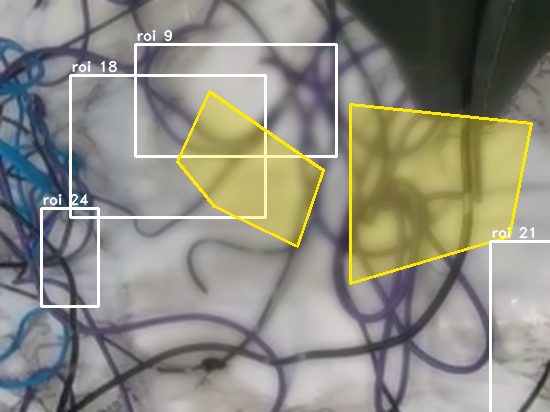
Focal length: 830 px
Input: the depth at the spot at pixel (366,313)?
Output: It's roughly 22.2 cm from the lens.
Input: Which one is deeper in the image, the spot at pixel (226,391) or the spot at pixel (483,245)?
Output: The more distant is the spot at pixel (226,391).
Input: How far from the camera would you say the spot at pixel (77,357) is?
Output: 29.7 cm from the camera.
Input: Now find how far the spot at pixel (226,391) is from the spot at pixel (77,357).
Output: approx 6.8 cm
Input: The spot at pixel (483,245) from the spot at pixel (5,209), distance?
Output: Roughly 19.1 cm.
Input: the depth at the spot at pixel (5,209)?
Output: Around 32.2 cm.
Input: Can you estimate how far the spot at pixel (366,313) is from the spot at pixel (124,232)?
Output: Close to 9.7 cm.
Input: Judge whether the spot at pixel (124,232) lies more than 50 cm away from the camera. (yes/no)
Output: no
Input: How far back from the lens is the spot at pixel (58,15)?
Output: 30.7 cm or so.
